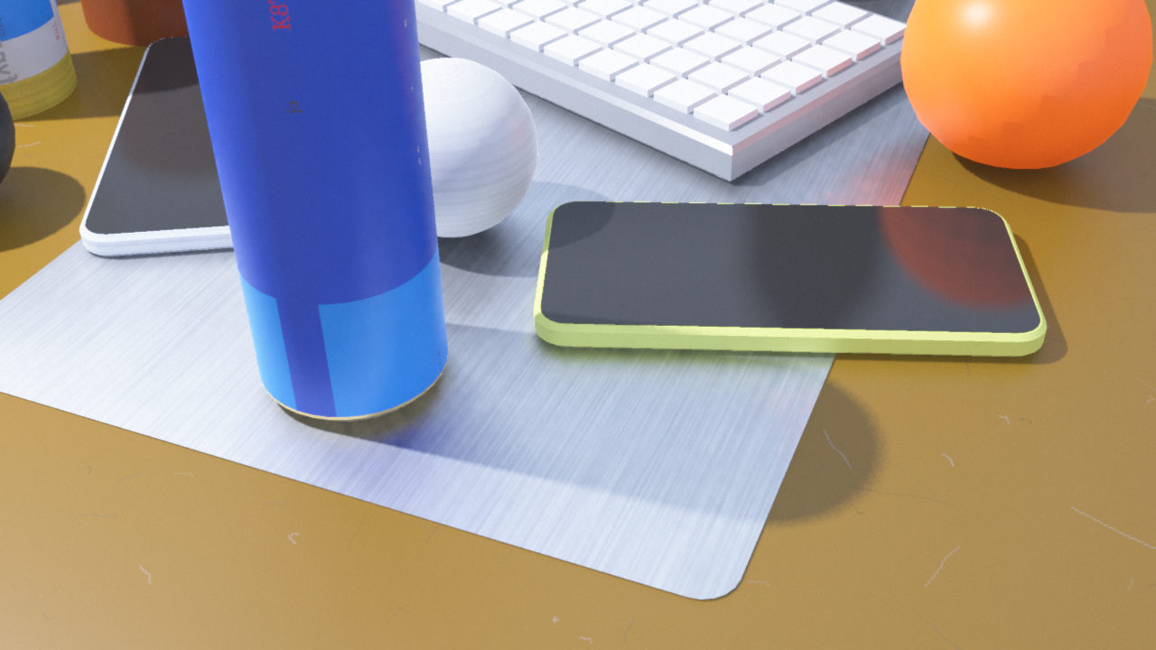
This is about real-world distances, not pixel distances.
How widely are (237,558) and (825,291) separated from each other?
0.601 feet

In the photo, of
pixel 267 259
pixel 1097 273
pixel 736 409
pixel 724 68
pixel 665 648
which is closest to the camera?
pixel 665 648

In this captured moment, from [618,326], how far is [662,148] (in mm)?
115

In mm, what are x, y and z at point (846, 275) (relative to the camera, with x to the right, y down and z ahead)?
(81, -15, 395)

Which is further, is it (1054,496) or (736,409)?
(736,409)

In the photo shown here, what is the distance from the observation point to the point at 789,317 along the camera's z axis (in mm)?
378

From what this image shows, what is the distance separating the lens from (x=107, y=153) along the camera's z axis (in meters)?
0.465

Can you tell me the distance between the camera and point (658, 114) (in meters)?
0.468

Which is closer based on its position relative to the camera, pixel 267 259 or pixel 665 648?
pixel 665 648

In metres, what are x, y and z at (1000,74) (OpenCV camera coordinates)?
(0.134, -0.079, 0.416)

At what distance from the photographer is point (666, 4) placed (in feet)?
1.764

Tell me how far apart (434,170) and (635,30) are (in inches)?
6.32

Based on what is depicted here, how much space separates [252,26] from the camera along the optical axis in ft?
0.935

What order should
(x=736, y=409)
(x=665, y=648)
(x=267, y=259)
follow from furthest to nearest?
(x=736, y=409) → (x=267, y=259) → (x=665, y=648)

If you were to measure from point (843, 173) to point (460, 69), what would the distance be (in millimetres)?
143

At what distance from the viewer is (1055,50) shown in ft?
1.342

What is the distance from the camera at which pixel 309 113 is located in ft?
0.976

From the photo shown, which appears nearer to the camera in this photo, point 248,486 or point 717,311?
point 248,486

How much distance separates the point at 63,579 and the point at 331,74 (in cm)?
13.7

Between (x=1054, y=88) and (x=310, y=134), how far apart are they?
0.791 ft

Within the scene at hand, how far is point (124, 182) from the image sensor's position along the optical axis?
17.57 inches

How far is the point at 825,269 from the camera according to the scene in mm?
398

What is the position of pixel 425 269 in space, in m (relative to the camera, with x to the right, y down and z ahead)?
(-0.040, -0.014, 0.342)
